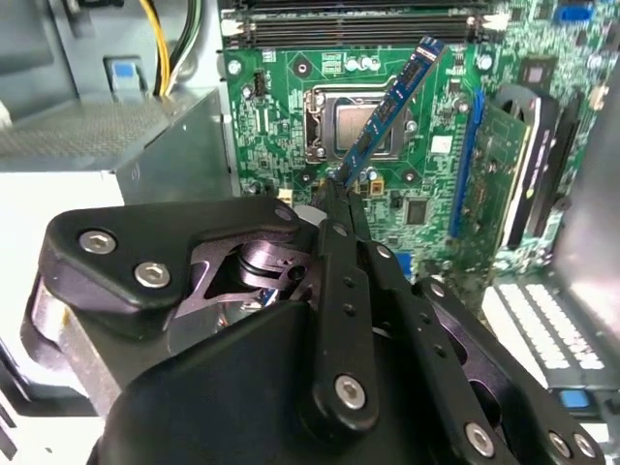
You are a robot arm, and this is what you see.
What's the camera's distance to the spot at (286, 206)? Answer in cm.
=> 12.8 cm.
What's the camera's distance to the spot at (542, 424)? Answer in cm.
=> 8.3 cm.
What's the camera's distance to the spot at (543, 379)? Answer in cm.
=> 22.8 cm.
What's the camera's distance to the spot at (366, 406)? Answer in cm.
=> 6.4 cm.
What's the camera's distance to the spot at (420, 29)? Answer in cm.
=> 22.8 cm.
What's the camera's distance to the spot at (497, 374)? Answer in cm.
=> 9.9 cm.
